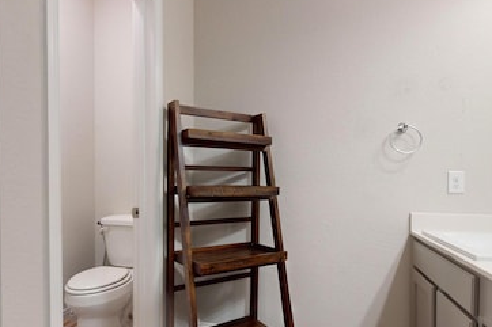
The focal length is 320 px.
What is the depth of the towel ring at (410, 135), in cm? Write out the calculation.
Opposite edges: (415, 126), (395, 152)
Physical size ≈ 17.5 cm
Apparent size = sqrt((415 - 395)^2 + (152 - 126)^2) = 33 px
Distance = focal length * physical size / apparent size = 320 * 17.5 / 33 = 169.7 cm
